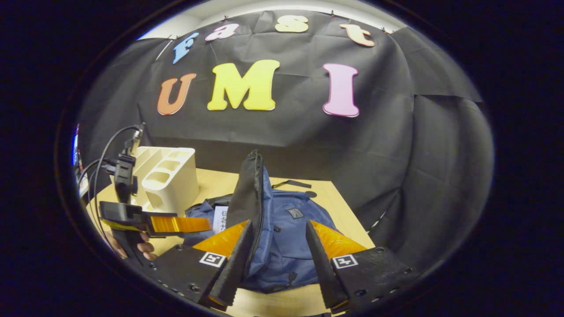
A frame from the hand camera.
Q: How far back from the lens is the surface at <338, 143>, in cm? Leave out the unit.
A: 59.1
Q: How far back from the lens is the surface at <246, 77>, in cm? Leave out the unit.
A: 53.9
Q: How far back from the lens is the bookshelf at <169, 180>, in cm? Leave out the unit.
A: 27.6
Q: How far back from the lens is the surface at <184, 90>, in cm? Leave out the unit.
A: 55.9
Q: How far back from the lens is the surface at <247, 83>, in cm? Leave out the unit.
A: 54.9
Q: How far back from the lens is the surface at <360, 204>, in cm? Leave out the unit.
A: 63.1
